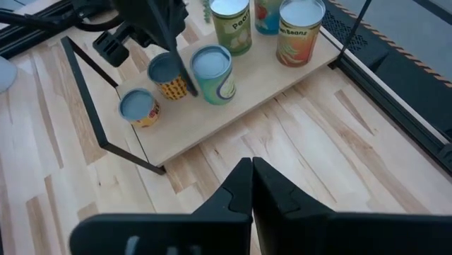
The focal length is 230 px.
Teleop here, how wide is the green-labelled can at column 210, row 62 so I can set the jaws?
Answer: 5.4 centimeters.
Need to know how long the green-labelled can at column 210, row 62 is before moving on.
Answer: 10.1 centimeters.
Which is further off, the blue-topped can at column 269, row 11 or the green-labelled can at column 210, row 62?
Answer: The blue-topped can.
